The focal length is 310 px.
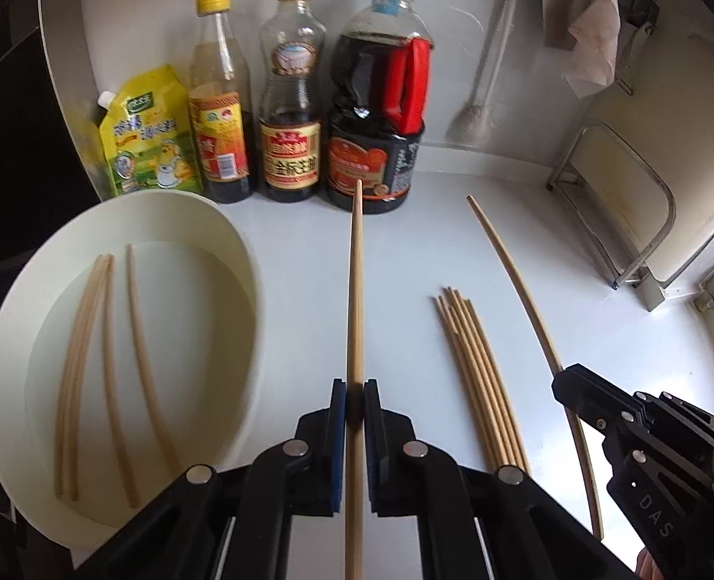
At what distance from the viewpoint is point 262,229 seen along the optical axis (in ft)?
1.04

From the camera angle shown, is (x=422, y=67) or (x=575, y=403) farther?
(x=422, y=67)

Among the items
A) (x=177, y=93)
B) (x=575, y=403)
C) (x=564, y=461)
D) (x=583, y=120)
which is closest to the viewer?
(x=575, y=403)

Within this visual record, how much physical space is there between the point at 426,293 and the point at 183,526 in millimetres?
269

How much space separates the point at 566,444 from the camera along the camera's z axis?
20.8 cm

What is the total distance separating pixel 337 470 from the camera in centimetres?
7.0

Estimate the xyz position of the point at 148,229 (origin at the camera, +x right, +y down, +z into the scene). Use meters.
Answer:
(-0.204, -0.063, 0.249)

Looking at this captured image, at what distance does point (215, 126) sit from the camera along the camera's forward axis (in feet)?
0.81

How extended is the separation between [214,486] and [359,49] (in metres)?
0.29

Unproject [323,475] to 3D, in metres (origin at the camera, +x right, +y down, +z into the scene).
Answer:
(-0.009, 0.047, 0.068)

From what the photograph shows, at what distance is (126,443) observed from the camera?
15.6 centimetres

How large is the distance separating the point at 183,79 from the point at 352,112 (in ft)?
0.66

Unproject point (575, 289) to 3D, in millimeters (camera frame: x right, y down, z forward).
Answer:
(274, -6, 318)

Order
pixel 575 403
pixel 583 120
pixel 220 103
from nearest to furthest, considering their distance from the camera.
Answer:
1. pixel 575 403
2. pixel 220 103
3. pixel 583 120

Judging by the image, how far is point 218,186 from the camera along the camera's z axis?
1.022ft

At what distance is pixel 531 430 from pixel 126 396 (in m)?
0.33

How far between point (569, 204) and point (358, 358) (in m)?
0.47

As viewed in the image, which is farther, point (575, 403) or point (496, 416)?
point (496, 416)

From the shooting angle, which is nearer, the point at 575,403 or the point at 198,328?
the point at 575,403

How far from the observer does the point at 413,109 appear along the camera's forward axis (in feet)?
0.78

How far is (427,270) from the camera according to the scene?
0.997 feet

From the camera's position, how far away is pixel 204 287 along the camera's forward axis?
0.783ft

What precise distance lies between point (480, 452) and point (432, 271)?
0.18 meters
